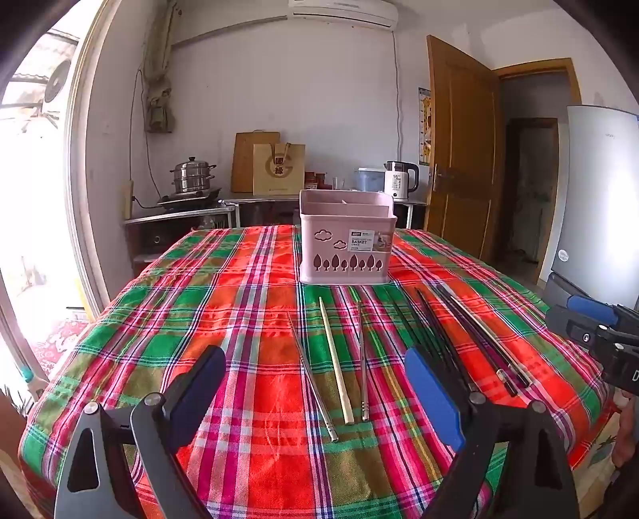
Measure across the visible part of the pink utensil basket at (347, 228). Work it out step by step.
Physical size ≈ 13.8 cm
Edge pixels: (301, 237), (392, 237)
Size in pixels = 392 - 301 = 91 px
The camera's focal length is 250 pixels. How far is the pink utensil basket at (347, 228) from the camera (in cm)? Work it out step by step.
Depth = focal length * physical size / size in pixels = 250 * 13.8 / 91 = 37.9 cm
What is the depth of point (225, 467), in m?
0.123
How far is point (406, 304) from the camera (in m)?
0.332
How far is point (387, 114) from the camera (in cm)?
147.6
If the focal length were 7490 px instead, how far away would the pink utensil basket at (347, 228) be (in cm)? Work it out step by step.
Depth = focal length * physical size / size in pixels = 7490 * 13.8 / 91 = 1135.8 cm
